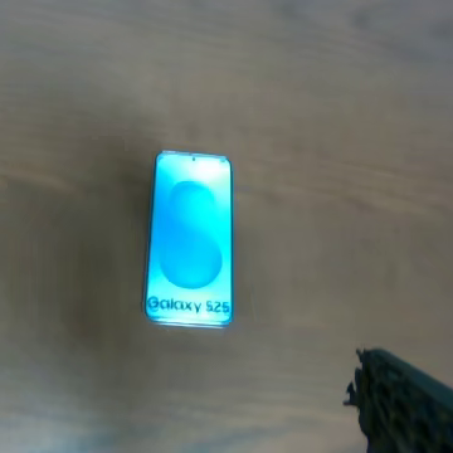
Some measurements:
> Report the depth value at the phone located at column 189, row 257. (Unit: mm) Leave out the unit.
329
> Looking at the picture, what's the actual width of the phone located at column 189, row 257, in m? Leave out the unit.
0.068
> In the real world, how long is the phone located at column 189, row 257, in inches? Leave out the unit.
5.8
